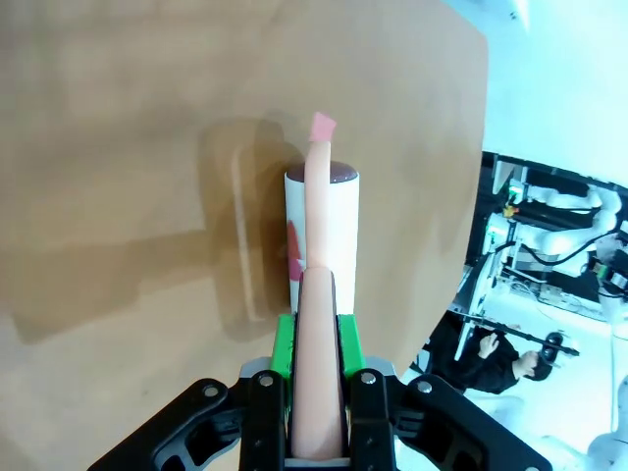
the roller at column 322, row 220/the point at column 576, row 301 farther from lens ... point at column 576, row 301
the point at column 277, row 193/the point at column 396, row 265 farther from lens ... point at column 396, row 265
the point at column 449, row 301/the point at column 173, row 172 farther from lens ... point at column 449, row 301
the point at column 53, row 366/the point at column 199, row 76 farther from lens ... point at column 199, row 76
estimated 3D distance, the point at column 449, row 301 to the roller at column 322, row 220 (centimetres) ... 67.7
